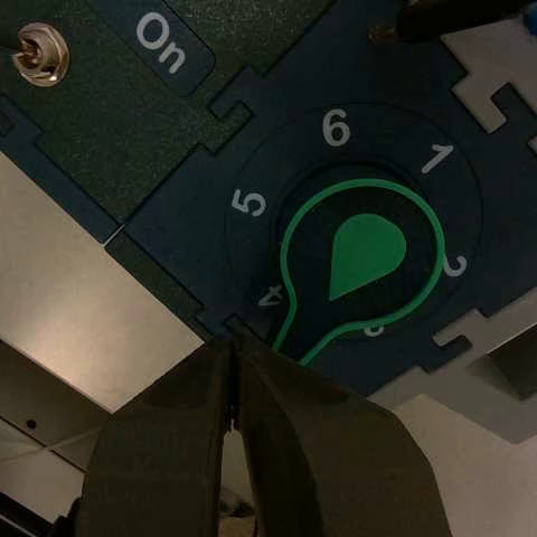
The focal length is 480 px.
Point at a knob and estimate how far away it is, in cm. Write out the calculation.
Location: (361, 261)
Endpoints: (285, 289), (439, 222)
Size in the image = √((439 − 285)² + (289 − 222)²) = 168 px
True size ≈ 4.1 cm
Distance = focal length × true size ÷ size in the image = 480 × 4.1 ÷ 168 = 11.7 cm
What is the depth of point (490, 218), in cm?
13.4
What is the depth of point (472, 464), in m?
0.267
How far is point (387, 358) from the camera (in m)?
0.156
